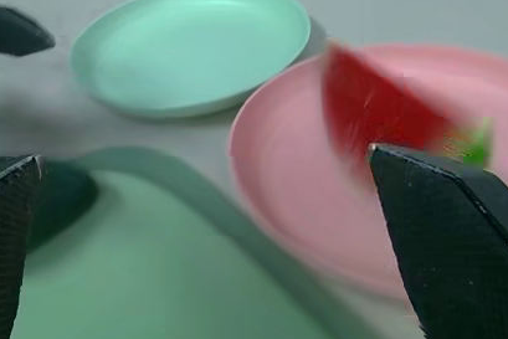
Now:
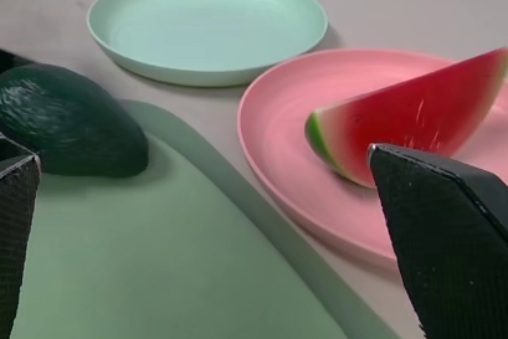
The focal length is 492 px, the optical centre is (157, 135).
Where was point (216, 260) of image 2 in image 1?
[225, 309]
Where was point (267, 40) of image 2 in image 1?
[252, 52]
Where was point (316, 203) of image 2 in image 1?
[318, 231]
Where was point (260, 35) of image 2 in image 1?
[244, 48]
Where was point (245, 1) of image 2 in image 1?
[225, 12]
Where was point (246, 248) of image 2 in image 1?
[254, 292]
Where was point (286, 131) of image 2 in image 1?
[280, 154]
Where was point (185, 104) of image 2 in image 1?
[177, 140]
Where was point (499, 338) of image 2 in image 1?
on the gripper
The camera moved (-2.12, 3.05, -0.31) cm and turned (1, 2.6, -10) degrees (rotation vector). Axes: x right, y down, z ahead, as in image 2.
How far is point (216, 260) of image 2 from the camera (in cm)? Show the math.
Match in image 1: (225, 309)
Lens distortion: small
With the camera's turn undone = (225, 309) rotated by (-1, -2.6, 10) degrees = (171, 325)
Shift in y = 325 − 260 = 65 px
Pixels from centre = 325 − 135 = 190 px
Depth = (focal length × move down − pixels from centre × move ahead) / shift = (492 × 3.05 − 190 × (-0.31)) / 65 = (1500.6 − (-58.9)) / 65 = 1559.5 / 65 = 24.0 cm
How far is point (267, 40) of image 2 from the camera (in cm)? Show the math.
Match in image 1: (252, 52)
Lens distortion: small
With the camera's turn undone = (252, 52) rotated by (-1, -2.6, 10) degrees = (241, 77)
Shift in y = 77 − 40 = 37 px
Pixels from centre = 77 − 135 = -58 px
Depth = (focal length × move down − pixels from centre × move ahead) / shift = (492 × 3.05 − (-58) × (-0.31)) / 37 = (1500.6 − 17.98) / 37 = 1482.62 / 37 = 40.1 cm
